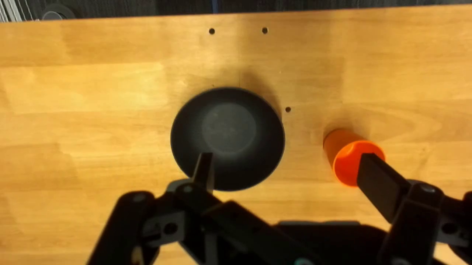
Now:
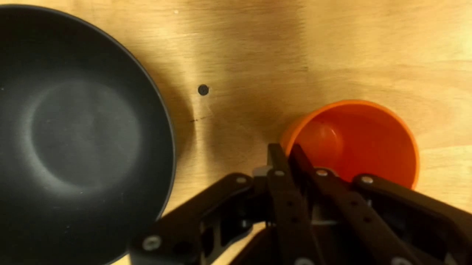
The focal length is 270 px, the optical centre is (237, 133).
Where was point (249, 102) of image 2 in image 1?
[310, 116]
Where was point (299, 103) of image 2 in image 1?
[336, 118]
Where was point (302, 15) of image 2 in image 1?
[343, 75]
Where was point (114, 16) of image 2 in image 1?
[248, 72]
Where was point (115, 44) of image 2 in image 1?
[268, 104]
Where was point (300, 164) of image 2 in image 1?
on the gripper
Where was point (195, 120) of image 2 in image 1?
[283, 123]
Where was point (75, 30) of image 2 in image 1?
[247, 94]
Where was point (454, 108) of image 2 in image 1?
[416, 124]
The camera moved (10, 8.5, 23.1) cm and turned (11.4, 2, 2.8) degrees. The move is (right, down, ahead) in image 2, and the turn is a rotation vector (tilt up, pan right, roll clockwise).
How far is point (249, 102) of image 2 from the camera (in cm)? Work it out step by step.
Match in image 1: (310, 116)
Lens distortion: small
Without the rotation = (310, 116) rotated by (-11.4, -2, -2.8) degrees = (301, 167)
Disparity in y = 167 - 102 = 65 px
Pixels from centre = 167 - 133 = 34 px
Depth = (focal length * move down - pixels from centre * move ahead) / disparity = (270 * 8.5 - 34 * 23.1) / 65 = (2295 - 785.4) / 65 = 1509.6 / 65 = 23.2 cm
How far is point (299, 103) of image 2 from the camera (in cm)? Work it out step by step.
Match in image 1: (336, 118)
Lens distortion: small
Without the rotation = (336, 118) rotated by (-11.4, -2, -2.8) degrees = (327, 167)
Disparity in y = 167 - 103 = 64 px
Pixels from centre = 167 - 133 = 34 px
Depth = (focal length * move down - pixels from centre * move ahead) / disparity = (270 * 8.5 - 34 * 23.1) / 64 = (2295 - 785.4) / 64 = 1509.6 / 64 = 23.6 cm
